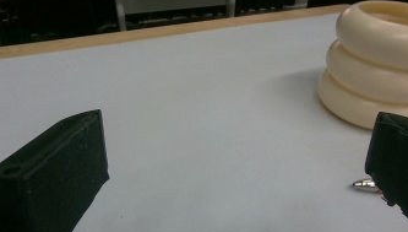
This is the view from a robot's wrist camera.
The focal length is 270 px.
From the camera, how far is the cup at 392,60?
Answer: 208 mm.
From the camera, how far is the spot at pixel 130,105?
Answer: 281 mm.
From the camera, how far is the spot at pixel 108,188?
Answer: 200 mm.
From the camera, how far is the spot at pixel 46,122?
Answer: 257 mm.
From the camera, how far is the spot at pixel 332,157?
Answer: 225 mm.
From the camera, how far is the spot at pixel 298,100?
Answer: 291 mm.
